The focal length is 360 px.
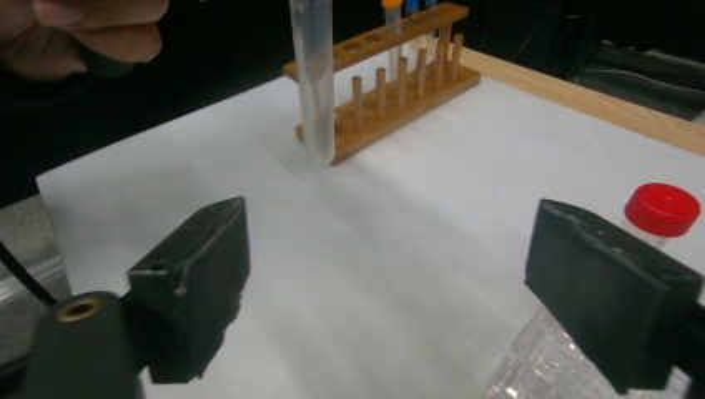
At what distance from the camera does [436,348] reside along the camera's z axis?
0.753 ft

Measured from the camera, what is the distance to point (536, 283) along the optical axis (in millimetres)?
87

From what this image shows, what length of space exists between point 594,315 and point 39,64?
9.95 inches

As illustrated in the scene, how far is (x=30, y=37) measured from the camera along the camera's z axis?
174 millimetres

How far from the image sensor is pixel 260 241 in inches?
11.91

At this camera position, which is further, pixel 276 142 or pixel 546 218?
pixel 276 142

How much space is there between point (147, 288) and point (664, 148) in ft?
1.477

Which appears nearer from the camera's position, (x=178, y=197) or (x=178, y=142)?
(x=178, y=197)

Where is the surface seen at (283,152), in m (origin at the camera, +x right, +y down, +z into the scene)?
(-0.074, -0.050, 0.390)

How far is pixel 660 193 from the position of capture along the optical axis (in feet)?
0.460

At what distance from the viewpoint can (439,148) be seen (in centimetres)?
37.4

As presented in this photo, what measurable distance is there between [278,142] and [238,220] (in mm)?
328

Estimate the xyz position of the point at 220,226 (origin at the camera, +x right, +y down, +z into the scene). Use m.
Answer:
(-0.029, 0.006, 0.079)

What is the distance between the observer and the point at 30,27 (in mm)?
171

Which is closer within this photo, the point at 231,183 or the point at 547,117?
the point at 231,183

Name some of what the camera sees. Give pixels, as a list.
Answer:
- clear rack (541, 356)
- wooden rack (391, 98)

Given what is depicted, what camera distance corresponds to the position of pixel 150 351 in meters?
0.068

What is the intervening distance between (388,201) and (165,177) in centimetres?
23.1
